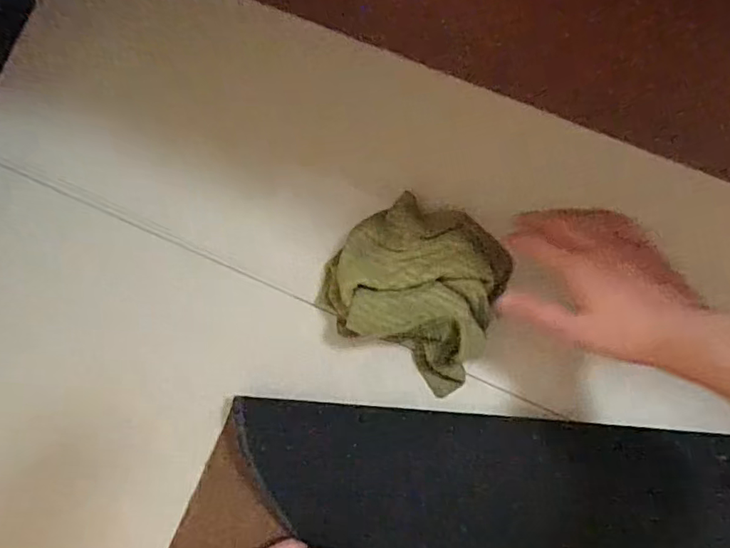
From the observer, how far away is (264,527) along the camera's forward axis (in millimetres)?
493

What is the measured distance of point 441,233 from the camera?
18.32 inches

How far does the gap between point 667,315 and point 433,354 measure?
0.589ft

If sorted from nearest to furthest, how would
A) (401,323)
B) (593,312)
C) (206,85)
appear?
(593,312)
(401,323)
(206,85)

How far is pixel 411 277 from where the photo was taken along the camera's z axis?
0.450 m

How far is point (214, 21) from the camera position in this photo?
66.8 centimetres

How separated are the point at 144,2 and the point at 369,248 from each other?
0.405 metres

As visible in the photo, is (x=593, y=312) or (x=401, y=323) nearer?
(x=593, y=312)

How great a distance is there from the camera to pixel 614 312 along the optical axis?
0.360m

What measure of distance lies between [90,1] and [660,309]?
0.608 m

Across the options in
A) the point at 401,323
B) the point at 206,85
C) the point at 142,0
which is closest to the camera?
the point at 401,323

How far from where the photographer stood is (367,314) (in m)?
0.439

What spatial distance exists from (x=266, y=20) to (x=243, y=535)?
59.1 cm

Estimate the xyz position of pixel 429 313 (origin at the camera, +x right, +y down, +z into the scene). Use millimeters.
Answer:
(52, 32, 441)

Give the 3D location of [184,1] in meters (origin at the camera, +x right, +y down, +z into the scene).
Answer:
(-0.209, -0.316, 0.639)

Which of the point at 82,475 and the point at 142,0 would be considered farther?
the point at 82,475

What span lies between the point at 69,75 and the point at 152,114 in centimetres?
9.6

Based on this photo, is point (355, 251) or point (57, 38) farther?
point (57, 38)

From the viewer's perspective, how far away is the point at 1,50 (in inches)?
20.15

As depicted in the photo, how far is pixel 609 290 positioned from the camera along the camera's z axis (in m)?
0.363

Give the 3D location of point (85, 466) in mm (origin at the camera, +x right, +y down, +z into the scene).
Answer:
(-384, 265, 761)

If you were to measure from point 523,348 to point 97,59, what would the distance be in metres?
0.528

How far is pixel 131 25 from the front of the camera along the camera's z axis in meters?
0.613
